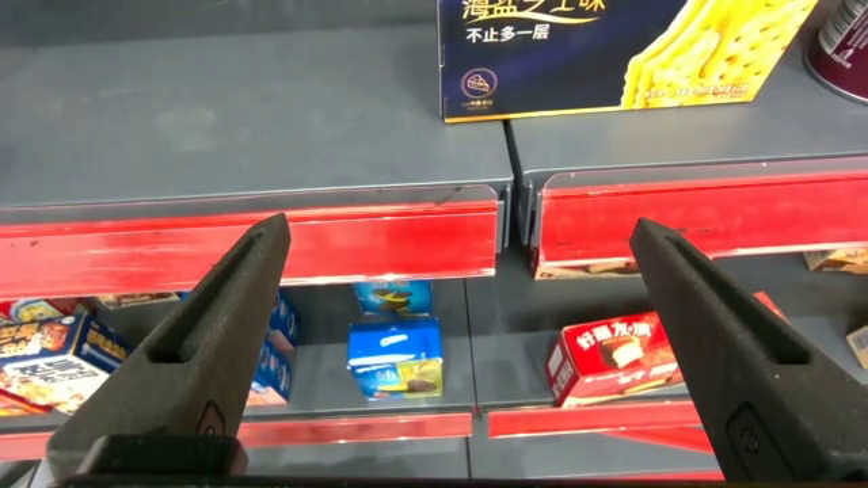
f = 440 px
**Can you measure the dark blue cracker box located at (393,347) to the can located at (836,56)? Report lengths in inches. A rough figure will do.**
Looks like 15 in.

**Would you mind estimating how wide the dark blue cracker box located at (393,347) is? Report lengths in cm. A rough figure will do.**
roughly 10 cm

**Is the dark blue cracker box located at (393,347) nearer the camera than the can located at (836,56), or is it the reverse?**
Looks like the can.

